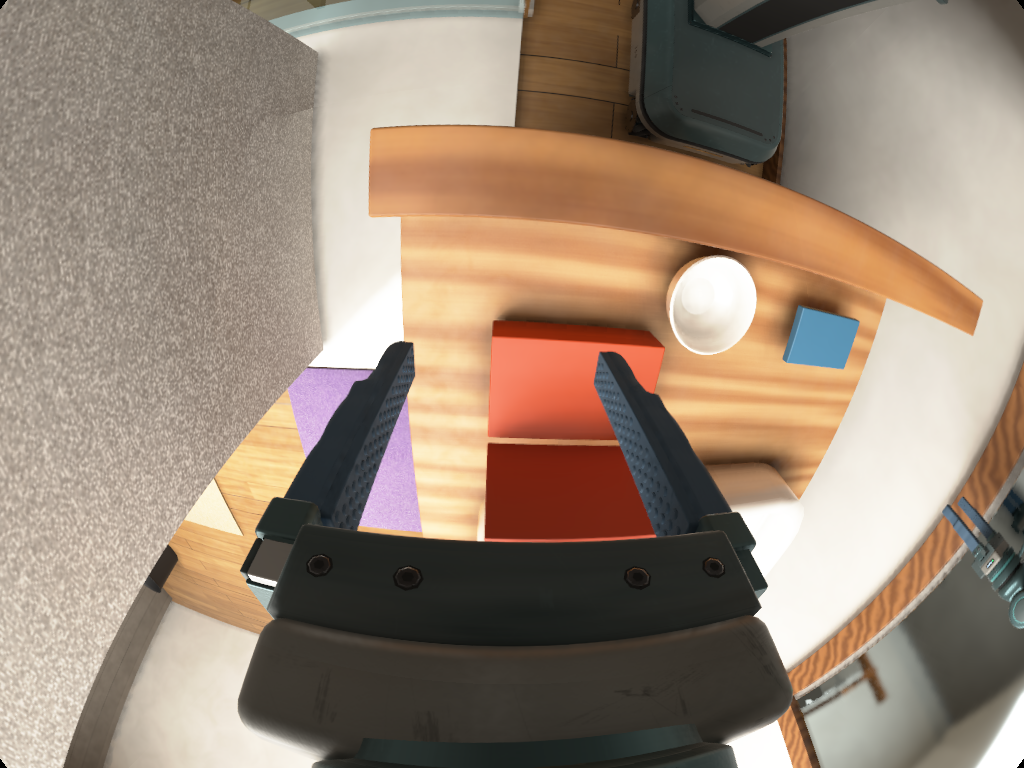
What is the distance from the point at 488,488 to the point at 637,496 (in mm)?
152

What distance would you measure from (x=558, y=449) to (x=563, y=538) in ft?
0.36

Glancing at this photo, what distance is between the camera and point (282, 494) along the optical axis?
1691mm

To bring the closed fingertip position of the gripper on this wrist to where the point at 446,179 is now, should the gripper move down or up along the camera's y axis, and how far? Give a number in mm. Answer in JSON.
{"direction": "up", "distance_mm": 95}

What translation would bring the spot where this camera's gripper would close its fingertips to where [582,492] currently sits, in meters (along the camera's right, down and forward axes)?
(0.073, 0.118, 0.200)

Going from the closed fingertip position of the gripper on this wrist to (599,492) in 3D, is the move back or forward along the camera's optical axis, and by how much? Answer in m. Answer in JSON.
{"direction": "forward", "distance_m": 0.201}

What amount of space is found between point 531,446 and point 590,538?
125 mm

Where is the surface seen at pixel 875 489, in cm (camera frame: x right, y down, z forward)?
(91.5, 26.5, 62.6)

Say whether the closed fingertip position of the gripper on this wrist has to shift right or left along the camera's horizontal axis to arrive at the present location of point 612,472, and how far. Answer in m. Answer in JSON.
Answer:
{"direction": "right", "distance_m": 0.109}

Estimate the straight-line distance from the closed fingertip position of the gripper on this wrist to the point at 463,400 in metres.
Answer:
0.29

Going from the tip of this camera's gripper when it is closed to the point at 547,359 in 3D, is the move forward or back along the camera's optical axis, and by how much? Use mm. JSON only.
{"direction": "forward", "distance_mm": 210}

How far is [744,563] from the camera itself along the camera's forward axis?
67 mm

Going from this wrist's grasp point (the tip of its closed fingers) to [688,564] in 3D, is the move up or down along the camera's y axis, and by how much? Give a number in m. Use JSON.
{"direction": "down", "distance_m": 0.041}

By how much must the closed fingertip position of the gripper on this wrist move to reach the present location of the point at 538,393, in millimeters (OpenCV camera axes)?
(30, 19, 228)

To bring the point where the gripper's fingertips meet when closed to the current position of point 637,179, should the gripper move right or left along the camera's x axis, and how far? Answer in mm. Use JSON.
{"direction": "right", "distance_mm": 69}

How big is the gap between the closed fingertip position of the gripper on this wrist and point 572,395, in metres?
0.24

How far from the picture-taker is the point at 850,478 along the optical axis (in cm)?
72.1

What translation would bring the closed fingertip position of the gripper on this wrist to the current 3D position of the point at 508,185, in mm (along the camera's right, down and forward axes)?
(1, -92, 9)

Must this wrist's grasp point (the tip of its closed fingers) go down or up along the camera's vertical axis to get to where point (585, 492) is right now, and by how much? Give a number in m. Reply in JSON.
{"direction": "down", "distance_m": 0.118}

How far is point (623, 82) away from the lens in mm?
919
